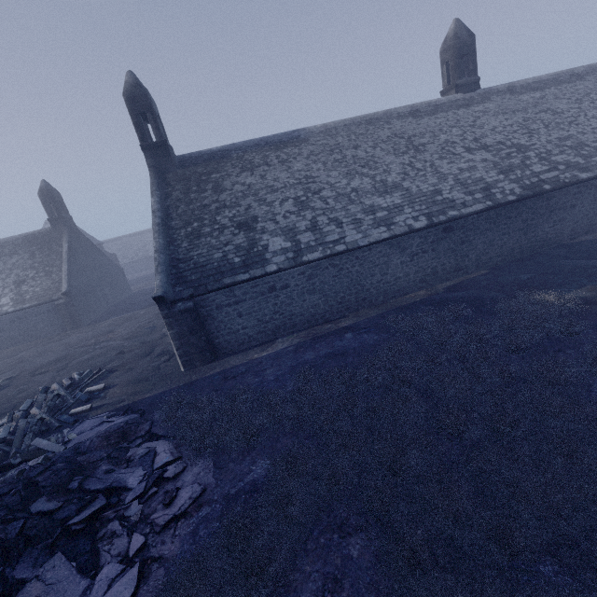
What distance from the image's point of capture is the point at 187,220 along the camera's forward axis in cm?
1355

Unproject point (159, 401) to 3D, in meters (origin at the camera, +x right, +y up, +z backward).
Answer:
(-4.73, -3.52, -10.20)

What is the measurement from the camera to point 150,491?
252 inches

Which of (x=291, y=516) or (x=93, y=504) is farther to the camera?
(x=93, y=504)

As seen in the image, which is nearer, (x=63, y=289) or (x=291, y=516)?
(x=291, y=516)

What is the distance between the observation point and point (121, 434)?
830cm

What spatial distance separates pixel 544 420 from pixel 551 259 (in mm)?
11066

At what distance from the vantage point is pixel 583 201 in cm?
1480

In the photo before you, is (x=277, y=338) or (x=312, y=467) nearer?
(x=312, y=467)

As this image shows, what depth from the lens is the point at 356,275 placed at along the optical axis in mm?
13031

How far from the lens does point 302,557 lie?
458cm

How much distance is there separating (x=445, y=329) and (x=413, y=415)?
150 inches

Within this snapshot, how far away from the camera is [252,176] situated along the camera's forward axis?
49.2 feet

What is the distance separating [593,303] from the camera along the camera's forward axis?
9219mm

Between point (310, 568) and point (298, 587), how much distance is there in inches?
10.8

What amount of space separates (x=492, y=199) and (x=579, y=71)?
622 inches

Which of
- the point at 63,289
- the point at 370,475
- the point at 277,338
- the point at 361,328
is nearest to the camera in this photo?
the point at 370,475

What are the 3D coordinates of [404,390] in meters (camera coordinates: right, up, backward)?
(2.53, -2.20, -7.14)

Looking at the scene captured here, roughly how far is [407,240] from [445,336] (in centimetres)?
558

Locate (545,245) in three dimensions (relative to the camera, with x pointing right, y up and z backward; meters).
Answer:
(12.32, 2.63, -14.91)

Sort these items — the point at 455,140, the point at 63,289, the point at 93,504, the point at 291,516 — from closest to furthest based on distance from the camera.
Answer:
the point at 291,516 < the point at 93,504 < the point at 455,140 < the point at 63,289

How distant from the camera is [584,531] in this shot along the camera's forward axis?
3848 millimetres

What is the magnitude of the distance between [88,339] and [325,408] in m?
20.8
